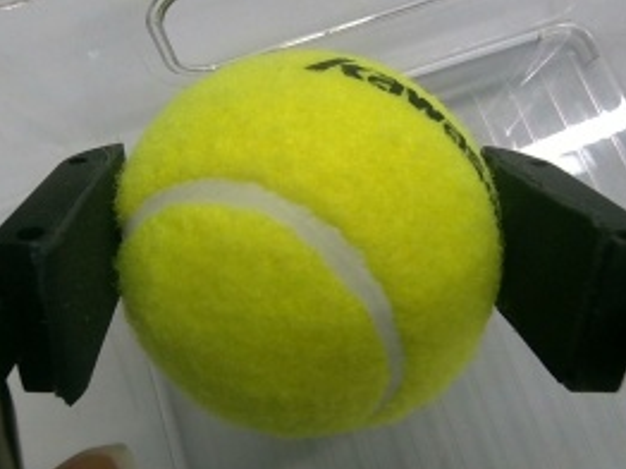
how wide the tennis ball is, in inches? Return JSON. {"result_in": 2.6}
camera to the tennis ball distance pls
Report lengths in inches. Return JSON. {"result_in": 3.0}
